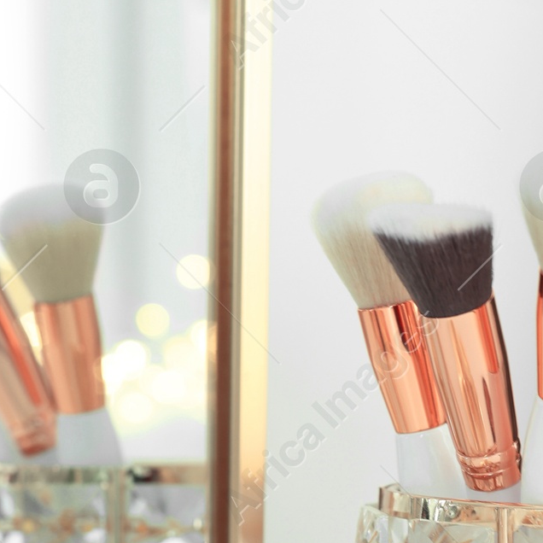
Question: 6.3 cm wide hole, the white brush bristles at 359,236 pass or not
Reply YES or NO.
Answer: YES.

Question: How far away from the viewer does the white brush bristles at 359,236 sit? Roughly is fine.
Answer: 63 cm.

